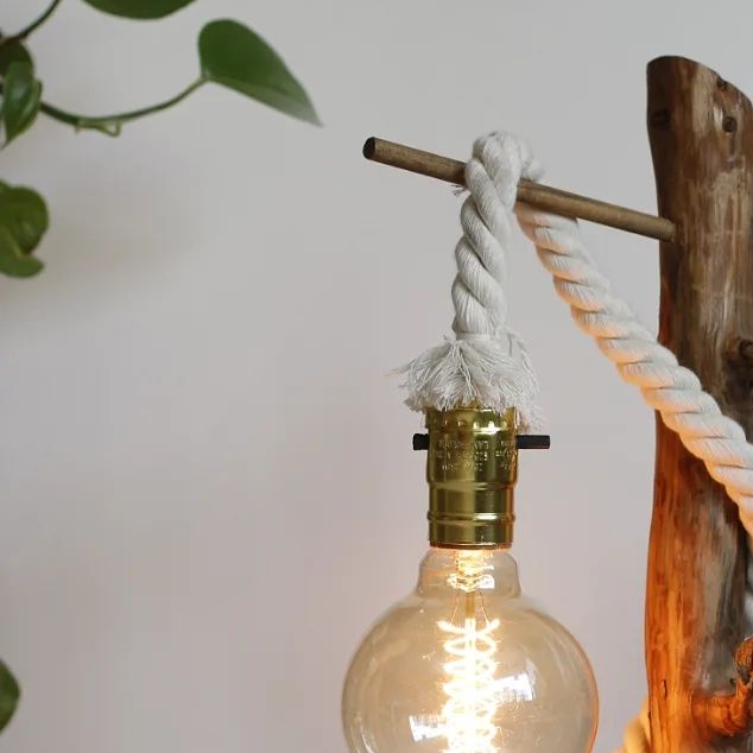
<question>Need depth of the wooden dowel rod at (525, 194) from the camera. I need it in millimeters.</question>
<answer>The wooden dowel rod at (525, 194) sits about 1038 mm away.</answer>
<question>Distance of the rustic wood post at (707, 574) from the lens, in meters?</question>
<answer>The rustic wood post at (707, 574) sits about 1.104 m away.</answer>
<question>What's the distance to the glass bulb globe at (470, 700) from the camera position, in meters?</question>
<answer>Maybe 1.018 m.</answer>
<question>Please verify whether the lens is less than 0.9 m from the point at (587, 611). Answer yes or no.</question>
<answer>no</answer>
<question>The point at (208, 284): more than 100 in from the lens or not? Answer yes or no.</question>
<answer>no</answer>
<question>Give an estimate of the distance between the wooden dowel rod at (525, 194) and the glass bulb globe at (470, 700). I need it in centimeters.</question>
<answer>My estimate is 18.6 cm.</answer>
